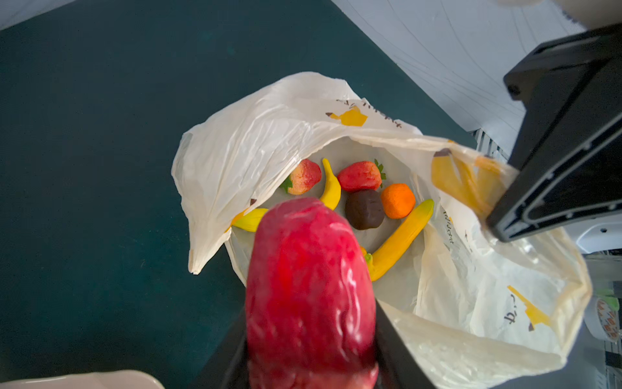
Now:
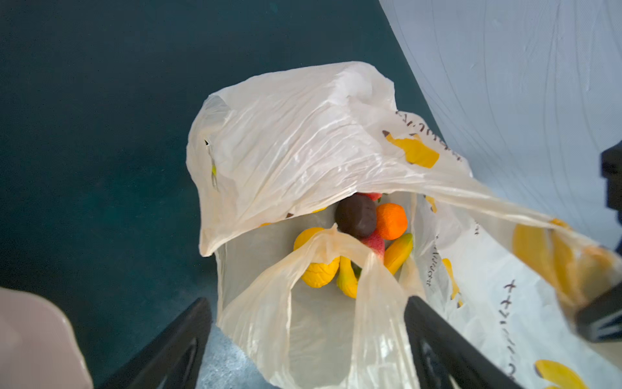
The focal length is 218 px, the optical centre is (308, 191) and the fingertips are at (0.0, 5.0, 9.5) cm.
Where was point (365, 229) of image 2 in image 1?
[375, 222]
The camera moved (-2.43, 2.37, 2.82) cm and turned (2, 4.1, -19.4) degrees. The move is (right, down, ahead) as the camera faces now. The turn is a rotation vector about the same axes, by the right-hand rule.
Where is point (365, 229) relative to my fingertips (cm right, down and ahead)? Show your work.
In image 1: (375, 222)
Lens distortion: small
Without the rotation = (375, 222) rotated by (-2, -4.1, 19.4) degrees = (344, 247)
Parallax in x = 344 - 365 = -21 px
Pixels from centre = 344 - 308 = 36 px
Depth = (focal length * move right - pixels from centre * move ahead) / parallax = (218 * (-2.43) - 36 * 2.82) / (-21) = (-529.74 - 101.52) / (-21) = -631.26 / (-21) = 30.1 cm
Right of the camera: about 7.8 cm
Down from the camera: about 5.0 cm
Offset = (right, down, depth) - fingertips = (7.8, 5.0, 30.1) - (0.0, 5.0, 9.5) = (7.8, 0.0, 20.6) cm
Would closing now pinch that exact spot? no
